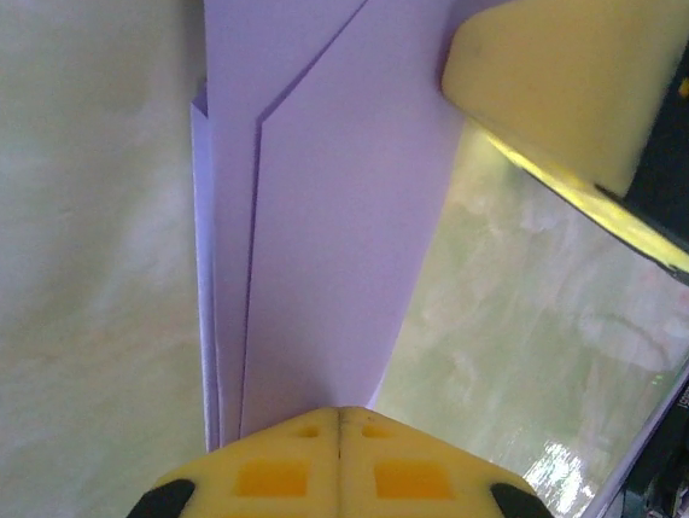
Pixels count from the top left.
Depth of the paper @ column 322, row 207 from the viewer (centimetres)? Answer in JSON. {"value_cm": 7.9}
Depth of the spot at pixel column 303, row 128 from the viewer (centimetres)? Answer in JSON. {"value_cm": 7.3}
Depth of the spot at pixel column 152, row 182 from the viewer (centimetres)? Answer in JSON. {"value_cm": 6.2}
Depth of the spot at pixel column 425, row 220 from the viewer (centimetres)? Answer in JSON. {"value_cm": 9.8}
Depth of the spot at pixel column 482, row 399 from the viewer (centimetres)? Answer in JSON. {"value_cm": 13.6}
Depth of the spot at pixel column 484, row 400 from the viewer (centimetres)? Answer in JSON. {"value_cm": 13.8}
